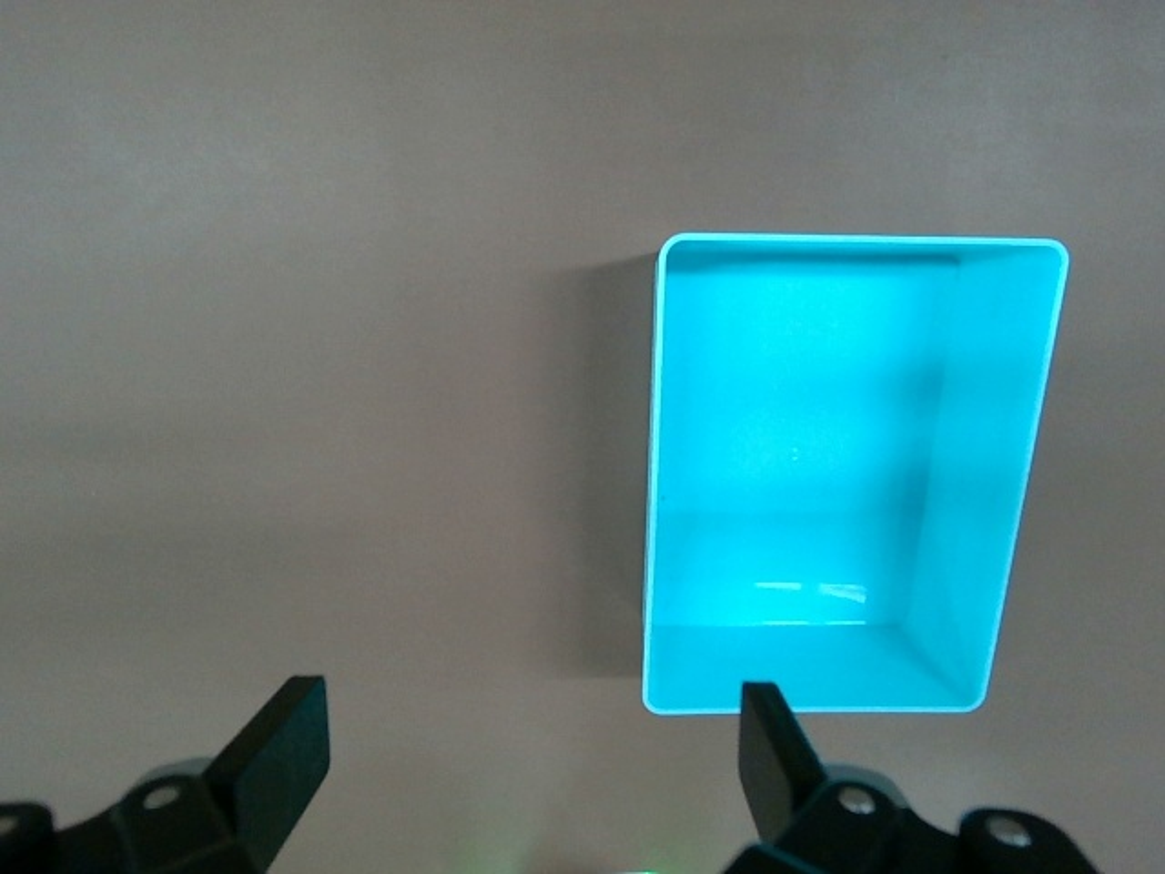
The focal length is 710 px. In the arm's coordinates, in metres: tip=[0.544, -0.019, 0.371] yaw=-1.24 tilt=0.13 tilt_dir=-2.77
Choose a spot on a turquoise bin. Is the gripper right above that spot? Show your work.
Turquoise bin: pixel (847, 383)
Going straight down, the gripper lands at: (564, 398)
Gap right in the picture ~ 0.211 m
Gap up in the picture ~ 0.010 m
Picture right, in the arm's axes = (cos(yaw), sin(yaw)) = (cos(-1.24), sin(-1.24)) = (0.325, -0.946)
Picture up, in the arm's axes = (-sin(yaw), cos(yaw)) = (0.946, 0.325)
Move = gap right * picture right + gap up * picture up = 0.211 * (0.325, -0.946) + 0.010 * (0.946, 0.325) = (0.078, -0.196) m
Goal = tip + move = (0.544, -0.019) + (0.078, -0.196) = (0.622, -0.215) m
Length of the move = sqrt(0.078**2 + (-0.196)**2) = 0.211 m
Lined up (within 0.02 m)? 0.211 >= 0.02, so no
